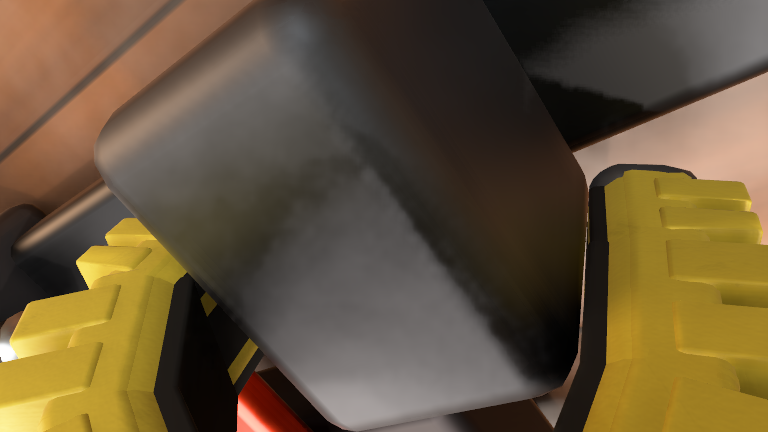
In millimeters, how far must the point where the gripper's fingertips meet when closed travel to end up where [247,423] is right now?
58

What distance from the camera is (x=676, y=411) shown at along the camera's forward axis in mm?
64

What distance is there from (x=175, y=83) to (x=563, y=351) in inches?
2.52

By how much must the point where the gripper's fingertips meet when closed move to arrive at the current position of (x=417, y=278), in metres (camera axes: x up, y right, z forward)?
(0.003, -0.001, -0.037)

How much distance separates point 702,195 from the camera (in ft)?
0.319

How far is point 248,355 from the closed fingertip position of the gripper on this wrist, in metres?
0.035

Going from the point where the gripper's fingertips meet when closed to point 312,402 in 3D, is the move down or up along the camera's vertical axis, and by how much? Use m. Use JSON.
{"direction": "down", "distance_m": 0.021}

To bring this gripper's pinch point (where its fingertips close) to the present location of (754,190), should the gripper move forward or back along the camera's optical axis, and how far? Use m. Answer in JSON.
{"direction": "forward", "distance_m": 0.026}

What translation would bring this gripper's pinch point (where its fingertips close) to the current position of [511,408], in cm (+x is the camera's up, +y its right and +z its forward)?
(-4.0, 2.9, 4.7)

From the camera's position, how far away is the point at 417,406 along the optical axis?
0.097 meters

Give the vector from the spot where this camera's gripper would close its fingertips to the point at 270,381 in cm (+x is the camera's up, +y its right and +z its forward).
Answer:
(-4.2, -4.2, 8.0)

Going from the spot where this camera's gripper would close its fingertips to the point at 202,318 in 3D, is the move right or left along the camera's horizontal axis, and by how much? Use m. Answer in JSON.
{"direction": "left", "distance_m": 0.035}

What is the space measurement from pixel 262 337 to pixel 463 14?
0.061 metres

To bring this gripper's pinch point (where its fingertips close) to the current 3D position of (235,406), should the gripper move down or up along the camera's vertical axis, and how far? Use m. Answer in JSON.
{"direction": "down", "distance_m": 0.023}

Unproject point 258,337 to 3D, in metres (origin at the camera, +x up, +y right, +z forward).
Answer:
(-0.020, -0.020, 0.100)

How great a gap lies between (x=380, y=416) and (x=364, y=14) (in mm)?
64

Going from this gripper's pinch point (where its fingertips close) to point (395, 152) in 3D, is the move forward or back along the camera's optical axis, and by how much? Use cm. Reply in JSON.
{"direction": "back", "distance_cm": 4.5}

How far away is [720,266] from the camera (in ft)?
0.269

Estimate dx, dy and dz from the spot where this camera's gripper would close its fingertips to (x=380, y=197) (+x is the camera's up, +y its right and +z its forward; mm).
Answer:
(14, -6, -42)

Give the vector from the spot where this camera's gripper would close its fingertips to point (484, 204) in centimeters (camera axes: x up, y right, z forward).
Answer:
(1.3, 0.8, -3.7)
